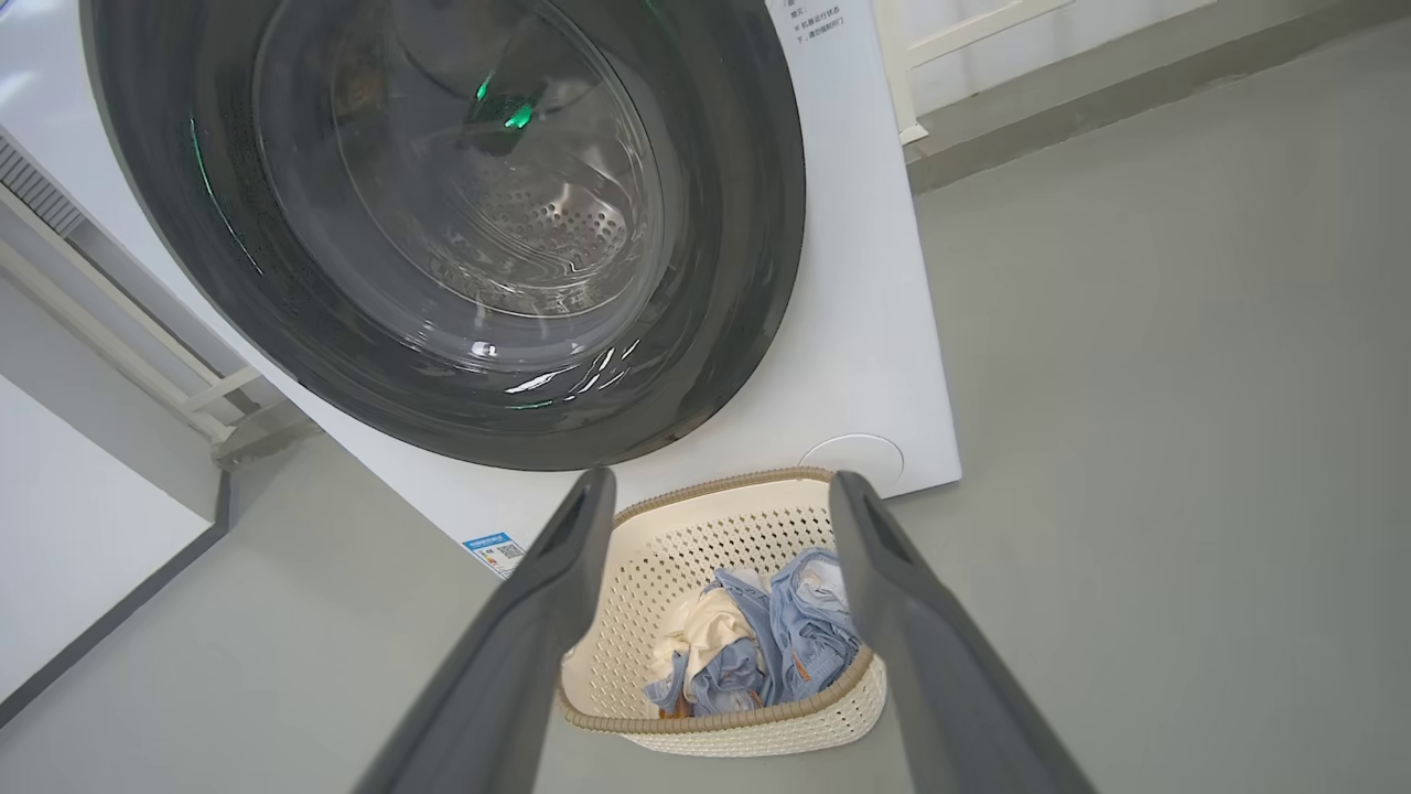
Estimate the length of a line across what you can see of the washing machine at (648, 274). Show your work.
True size ~ 61.1 cm
Opposite edges: (152, 274), (925, 274)
Apparent size = 925 - 152 = 773 px
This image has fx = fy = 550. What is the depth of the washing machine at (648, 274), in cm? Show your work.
Distance = focal length * true size / apparent size = 550 * 61.1 / 773 = 43.5 cm
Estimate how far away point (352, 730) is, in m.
0.67
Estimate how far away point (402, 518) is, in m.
1.00
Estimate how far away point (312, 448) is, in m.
1.52
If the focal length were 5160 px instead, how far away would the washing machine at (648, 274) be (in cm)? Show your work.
Distance = focal length * true size / apparent size = 5160 * 61.1 / 773 = 407.9 cm
